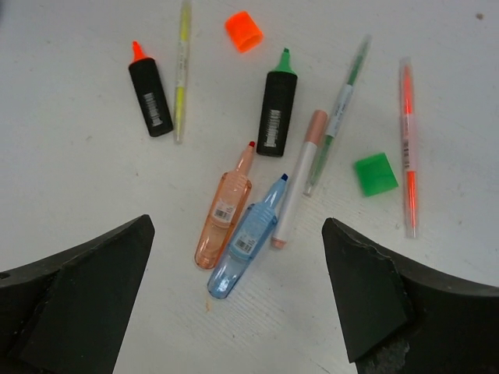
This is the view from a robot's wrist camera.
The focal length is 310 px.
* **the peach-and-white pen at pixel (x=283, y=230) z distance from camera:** 0.255 m
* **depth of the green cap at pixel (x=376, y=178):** 0.244 m
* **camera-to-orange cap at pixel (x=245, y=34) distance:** 0.280 m
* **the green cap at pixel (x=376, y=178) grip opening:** 0.026 m
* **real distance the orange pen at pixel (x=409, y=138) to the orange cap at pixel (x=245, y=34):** 0.172 m
